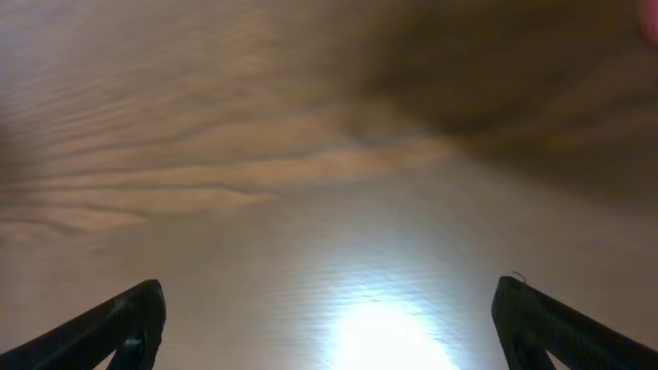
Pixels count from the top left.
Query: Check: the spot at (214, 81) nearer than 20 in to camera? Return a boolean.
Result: True
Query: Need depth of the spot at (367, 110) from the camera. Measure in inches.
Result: 7.0 in
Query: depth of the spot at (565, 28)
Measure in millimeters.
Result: 147 mm
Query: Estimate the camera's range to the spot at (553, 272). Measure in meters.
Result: 0.155 m
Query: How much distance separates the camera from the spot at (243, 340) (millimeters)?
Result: 215 mm
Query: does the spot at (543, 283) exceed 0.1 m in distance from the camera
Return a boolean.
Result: True
